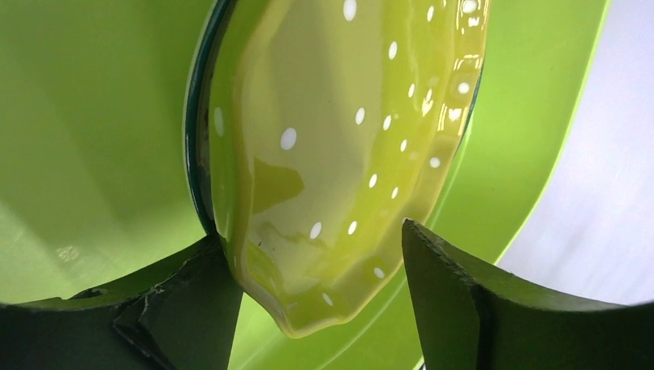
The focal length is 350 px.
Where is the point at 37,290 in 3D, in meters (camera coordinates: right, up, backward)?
(-0.109, -0.040, -0.131)

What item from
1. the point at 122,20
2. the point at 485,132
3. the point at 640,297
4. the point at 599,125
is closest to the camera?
the point at 122,20

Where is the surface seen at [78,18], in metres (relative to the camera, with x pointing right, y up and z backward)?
(-0.075, 0.050, -0.105)

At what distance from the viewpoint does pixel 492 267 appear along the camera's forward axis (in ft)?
0.31

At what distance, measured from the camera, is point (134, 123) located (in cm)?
12.9

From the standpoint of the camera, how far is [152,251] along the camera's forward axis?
15.6 centimetres

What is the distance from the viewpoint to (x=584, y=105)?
0.37m

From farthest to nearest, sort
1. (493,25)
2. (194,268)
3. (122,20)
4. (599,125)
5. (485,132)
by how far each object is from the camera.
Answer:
(599,125) → (485,132) → (493,25) → (122,20) → (194,268)

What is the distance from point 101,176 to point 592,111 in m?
0.44

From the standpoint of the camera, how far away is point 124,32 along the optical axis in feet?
0.38

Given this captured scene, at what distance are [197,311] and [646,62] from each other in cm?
42.3

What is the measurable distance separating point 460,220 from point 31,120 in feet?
0.87

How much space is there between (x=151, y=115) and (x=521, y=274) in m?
0.56

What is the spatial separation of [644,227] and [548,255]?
0.12m

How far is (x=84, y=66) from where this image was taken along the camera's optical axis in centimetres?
11.2

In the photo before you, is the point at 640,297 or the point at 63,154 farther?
the point at 640,297

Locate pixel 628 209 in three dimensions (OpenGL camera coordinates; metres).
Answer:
(0.334, -0.027, -0.384)

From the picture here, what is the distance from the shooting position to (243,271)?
11.5 cm

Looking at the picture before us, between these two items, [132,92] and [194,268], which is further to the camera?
[132,92]

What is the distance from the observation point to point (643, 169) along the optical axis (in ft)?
1.17

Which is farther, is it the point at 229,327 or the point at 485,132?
the point at 485,132

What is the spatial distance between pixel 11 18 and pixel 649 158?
48.4 centimetres

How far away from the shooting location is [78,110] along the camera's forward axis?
0.12 m
